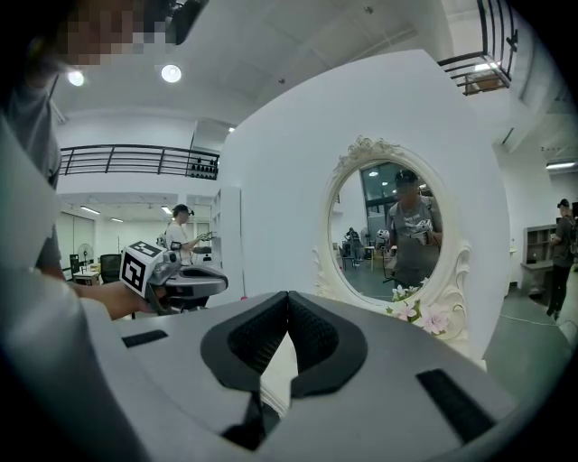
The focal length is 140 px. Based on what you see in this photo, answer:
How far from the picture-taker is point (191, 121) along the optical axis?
128.57 inches

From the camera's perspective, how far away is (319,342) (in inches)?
2.51

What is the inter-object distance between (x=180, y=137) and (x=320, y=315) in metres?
5.362

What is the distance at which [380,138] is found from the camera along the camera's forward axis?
38.9cm

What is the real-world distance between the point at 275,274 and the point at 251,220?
25.23 inches

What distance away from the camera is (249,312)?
0.071 meters

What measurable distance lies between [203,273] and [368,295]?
630 mm

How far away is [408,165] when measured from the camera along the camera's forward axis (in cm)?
35.1

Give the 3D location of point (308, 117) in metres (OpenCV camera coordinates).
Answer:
(0.118, -0.701, 0.722)

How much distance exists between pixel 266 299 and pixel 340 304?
0.052 m

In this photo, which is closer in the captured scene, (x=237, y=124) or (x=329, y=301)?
(x=329, y=301)

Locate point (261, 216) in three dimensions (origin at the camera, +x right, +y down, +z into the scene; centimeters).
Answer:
(-25.4, -11.3, 121.0)

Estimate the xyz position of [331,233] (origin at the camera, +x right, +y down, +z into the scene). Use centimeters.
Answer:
(20.5, 2.3, 64.8)

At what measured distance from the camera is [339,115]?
54.8 cm

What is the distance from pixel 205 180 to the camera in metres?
3.170

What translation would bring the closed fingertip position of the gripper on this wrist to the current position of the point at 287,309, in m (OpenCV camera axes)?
(0.005, 0.011, -0.008)

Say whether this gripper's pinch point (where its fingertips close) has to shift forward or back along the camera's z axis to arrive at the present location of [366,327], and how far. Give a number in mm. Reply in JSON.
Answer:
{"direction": "back", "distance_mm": 53}

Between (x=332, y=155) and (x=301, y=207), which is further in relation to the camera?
(x=301, y=207)

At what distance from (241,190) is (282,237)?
1057 millimetres

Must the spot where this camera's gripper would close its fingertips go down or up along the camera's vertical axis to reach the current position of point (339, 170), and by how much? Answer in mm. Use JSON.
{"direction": "up", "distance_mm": 307}

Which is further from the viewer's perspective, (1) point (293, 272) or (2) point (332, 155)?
(1) point (293, 272)

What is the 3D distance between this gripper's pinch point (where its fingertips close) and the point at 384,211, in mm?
543

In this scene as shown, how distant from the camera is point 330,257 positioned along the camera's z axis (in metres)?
0.627

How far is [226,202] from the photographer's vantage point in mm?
1594

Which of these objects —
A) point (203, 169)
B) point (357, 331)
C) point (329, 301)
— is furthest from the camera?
point (203, 169)

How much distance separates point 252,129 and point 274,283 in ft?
5.867

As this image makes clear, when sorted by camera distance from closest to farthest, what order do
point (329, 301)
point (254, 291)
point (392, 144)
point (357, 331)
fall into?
point (357, 331), point (329, 301), point (392, 144), point (254, 291)
